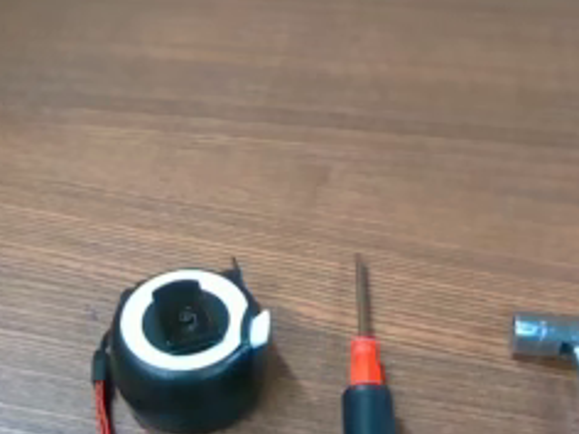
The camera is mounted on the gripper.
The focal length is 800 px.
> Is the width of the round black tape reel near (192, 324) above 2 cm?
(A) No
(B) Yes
(B)
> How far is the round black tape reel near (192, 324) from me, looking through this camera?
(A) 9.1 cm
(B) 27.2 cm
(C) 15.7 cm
(B)
